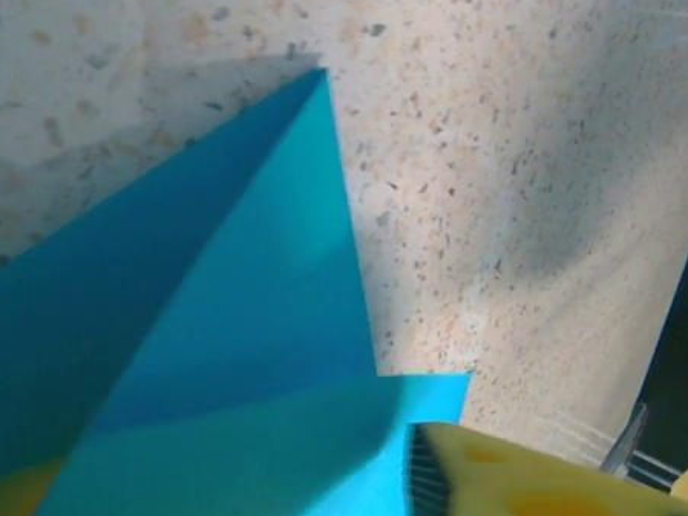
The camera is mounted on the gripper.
point column 590, row 52 camera depth (m): 0.186
camera range to point column 670, row 265 (m): 0.459
point column 331, row 224 distance to camera (m): 0.105
point column 270, row 94–point column 670, row 265 distance (m): 0.450
range to point column 270, row 94 (m): 0.089
